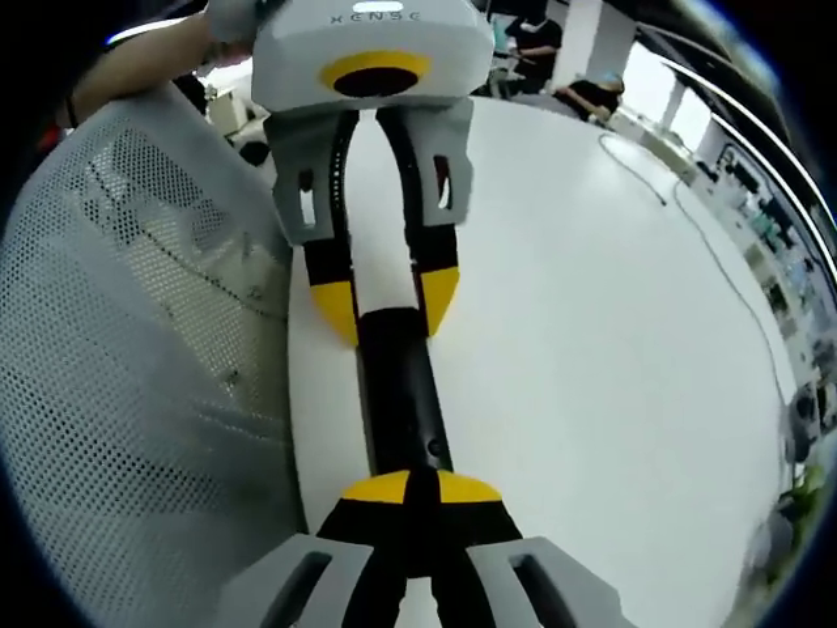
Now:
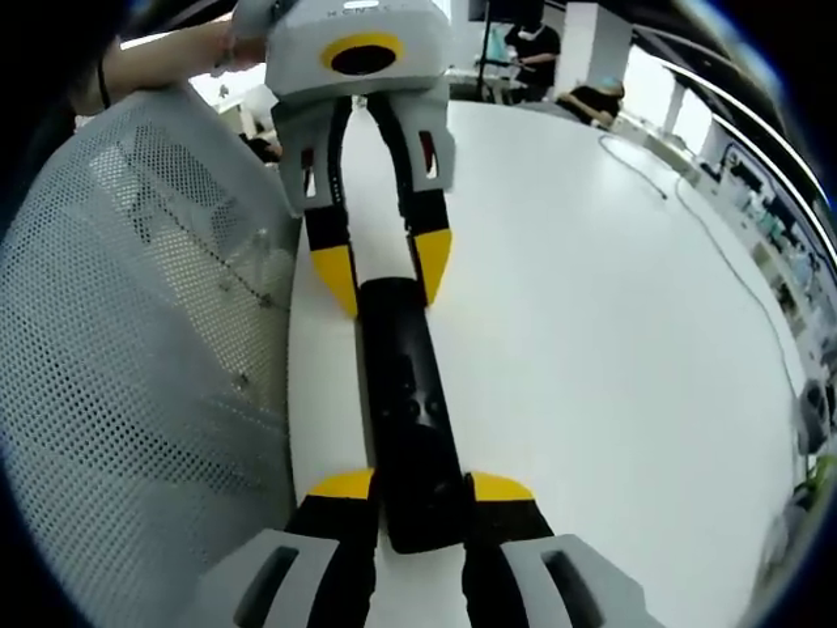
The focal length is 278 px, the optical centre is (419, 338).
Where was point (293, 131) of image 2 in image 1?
[289, 150]
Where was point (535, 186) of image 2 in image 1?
[536, 192]
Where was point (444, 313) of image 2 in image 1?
[446, 339]
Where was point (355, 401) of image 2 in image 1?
[358, 424]
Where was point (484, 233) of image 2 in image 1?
[485, 245]
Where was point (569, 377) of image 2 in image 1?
[564, 398]
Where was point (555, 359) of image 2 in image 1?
[551, 380]
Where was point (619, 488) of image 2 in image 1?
[606, 502]
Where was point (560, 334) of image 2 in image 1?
[557, 354]
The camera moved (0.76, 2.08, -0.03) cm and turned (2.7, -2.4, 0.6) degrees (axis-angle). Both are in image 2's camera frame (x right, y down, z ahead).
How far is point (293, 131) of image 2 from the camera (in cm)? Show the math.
In image 1: (289, 150)
Lens distortion: too large to triangulate
Depth ≈ 9.7 cm
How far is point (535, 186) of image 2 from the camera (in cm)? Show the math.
In image 1: (536, 192)
Lens distortion: too large to triangulate
Depth ≈ 27.0 cm
